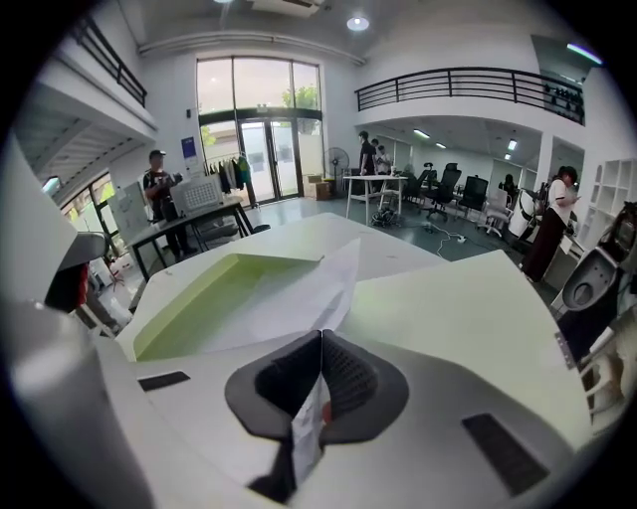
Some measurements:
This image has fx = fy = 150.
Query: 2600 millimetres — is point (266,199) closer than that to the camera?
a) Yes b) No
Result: b)
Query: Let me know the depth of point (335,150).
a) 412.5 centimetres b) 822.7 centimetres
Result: a)
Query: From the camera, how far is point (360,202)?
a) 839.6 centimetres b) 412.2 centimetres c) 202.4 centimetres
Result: b)
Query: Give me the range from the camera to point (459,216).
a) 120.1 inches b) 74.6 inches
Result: a)
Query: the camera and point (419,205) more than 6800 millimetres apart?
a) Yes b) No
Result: b)
